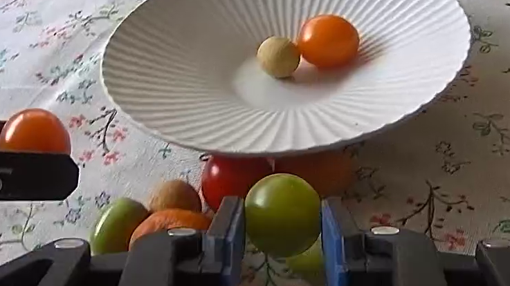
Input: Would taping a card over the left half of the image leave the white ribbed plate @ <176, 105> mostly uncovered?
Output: No
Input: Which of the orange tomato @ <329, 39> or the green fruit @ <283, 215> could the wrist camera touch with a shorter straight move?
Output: The green fruit
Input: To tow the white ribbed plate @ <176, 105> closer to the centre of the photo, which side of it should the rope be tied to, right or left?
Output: Right
